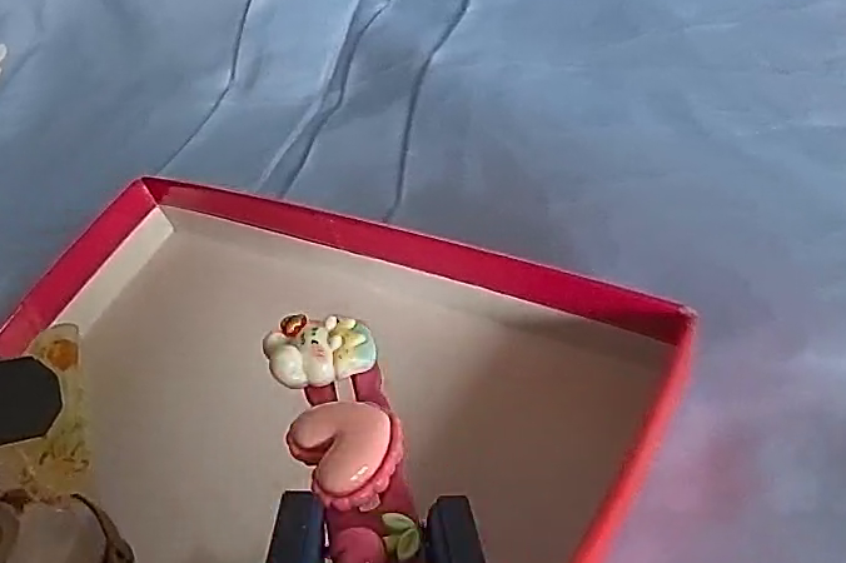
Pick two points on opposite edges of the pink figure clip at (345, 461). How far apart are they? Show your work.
True size ≈ 1.6 cm
Edges: (313, 472), (405, 442)
Size in pixels = sqrt((405 - 313)^2 + (472 - 442)^2) = 97 px
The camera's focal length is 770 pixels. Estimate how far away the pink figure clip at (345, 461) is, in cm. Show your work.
Distance from the camera = focal length * true size / size in pixels = 770 * 1.6 / 97 = 12.7 cm
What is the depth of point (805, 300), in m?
0.18
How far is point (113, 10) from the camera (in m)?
0.47
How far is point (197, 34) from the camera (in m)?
0.43
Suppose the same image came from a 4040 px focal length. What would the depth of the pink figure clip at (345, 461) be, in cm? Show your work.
Distance from the camera = focal length * true size / size in pixels = 4040 * 1.6 / 97 = 66.6 cm
